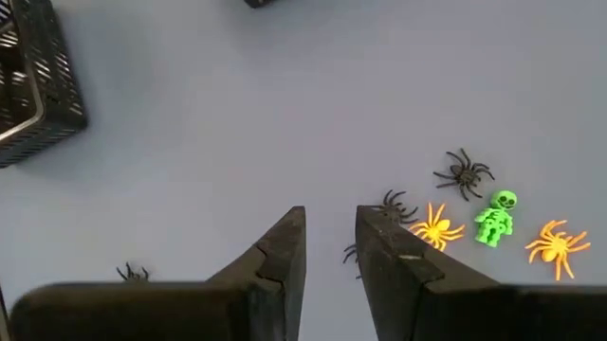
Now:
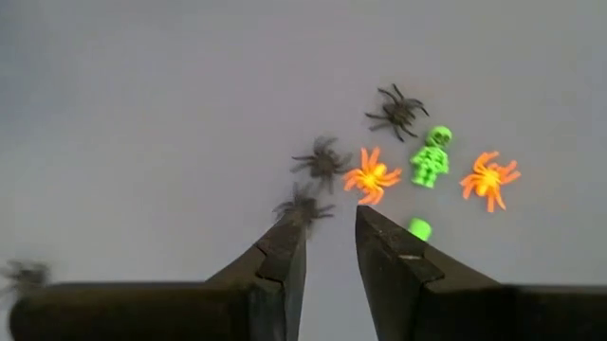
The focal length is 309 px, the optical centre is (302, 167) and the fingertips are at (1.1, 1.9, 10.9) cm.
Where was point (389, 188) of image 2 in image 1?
[452, 243]
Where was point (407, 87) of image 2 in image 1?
[474, 152]
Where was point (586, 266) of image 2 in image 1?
out of view
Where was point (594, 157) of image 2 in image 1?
out of view
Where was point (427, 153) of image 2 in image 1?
[491, 214]
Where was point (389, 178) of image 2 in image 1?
[452, 233]
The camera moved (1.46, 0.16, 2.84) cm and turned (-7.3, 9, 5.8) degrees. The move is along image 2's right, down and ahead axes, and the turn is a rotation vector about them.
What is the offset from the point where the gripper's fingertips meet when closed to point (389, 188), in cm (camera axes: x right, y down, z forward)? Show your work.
Match in image 1: (452, 243)
Lens distortion: small
With the camera's turn undone = (452, 243) rotated by (7.3, -9, -5.8) degrees = (398, 187)
Parallax in x = 398 - 389 = 9 px, too small to triangulate
Depth: about 17.7 cm
Right of the camera = (x - centre x) * depth / focal length = (389 - 302) * 17.7 / 309 = 5.0 cm
Down from the camera = (y - centre y) * depth / focal length = (188 - 167) * 17.7 / 309 = 1.2 cm
From the fingertips = (right, down, depth) - fingertips = (5.0, 1.2, 17.7) - (1.1, 1.9, 10.9) = (3.9, -0.7, 6.8) cm
If I closed now, would that point be between the fingertips? no
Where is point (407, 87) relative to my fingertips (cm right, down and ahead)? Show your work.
Match in image 1: (474, 152)
Lens distortion: small
With the camera's turn undone = (474, 152) rotated by (7.3, -9, -5.8) degrees = (413, 100)
Parallax in y = 100 - 87 = 13 px
Pixels from centre = 100 - 167 = -67 px
Depth = (focal length * move down - pixels from centre * move ahead) / parallax = (309 * 0.16 - (-67) * 2.84) / 13 = (49.44 - (-190.28)) / 13 = 239.72 / 13 = 18.4 cm
Right of the camera = (x - centre x) * depth / focal length = (407 - 302) * 18.4 / 309 = 6.3 cm
Down from the camera = (y - centre y) * depth / focal length = (87 - 167) * 18.4 / 309 = -4.8 cm
From the fingertips = (right, down, depth) - fingertips = (6.3, -4.8, 18.4) - (1.1, 1.9, 10.9) = (5.2, -6.7, 7.5) cm
If I closed now, would that point be between the fingertips? no
